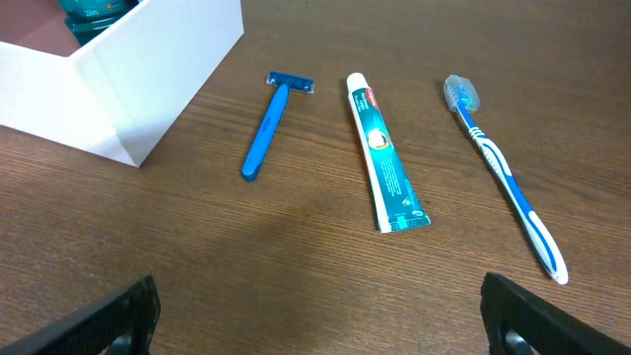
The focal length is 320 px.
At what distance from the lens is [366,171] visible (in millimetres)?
247

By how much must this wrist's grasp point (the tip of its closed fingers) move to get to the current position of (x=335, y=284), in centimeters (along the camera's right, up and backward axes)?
(1.4, -3.1, -10.1)

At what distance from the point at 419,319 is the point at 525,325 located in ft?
0.40

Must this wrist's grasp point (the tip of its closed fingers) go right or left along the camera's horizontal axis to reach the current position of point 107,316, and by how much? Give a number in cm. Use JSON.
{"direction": "left", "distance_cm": 4.7}

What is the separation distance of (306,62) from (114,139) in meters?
0.19

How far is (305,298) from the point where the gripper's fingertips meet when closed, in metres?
0.10

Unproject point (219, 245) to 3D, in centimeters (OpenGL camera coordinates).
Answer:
(-6.0, -4.4, -20.5)

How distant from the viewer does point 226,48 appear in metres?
0.31

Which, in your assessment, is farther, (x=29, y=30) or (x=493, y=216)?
(x=29, y=30)

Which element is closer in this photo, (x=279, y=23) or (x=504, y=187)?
(x=504, y=187)

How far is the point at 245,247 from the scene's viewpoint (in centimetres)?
20.6

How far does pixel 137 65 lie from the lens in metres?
0.20

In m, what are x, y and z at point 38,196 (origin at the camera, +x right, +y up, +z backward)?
(-0.188, -0.014, -0.217)

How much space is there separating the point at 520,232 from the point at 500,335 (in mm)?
169

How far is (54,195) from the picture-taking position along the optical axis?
218 mm

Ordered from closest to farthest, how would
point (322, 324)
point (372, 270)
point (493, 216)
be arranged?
1. point (322, 324)
2. point (372, 270)
3. point (493, 216)

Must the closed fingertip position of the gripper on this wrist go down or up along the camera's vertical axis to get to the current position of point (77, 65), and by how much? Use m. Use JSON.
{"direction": "up", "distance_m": 0.092}

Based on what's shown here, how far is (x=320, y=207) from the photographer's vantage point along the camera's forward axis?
226mm

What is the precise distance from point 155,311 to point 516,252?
0.724 feet

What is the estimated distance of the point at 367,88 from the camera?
26.9 centimetres

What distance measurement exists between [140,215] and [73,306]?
2.43 inches

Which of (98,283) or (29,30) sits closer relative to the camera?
(98,283)

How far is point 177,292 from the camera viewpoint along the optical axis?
0.19 metres

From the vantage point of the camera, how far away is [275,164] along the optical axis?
0.25 m

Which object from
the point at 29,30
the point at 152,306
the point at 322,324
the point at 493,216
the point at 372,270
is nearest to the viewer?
the point at 152,306

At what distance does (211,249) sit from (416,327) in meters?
0.13

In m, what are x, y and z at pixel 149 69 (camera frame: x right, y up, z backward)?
(-0.110, 0.072, -0.214)
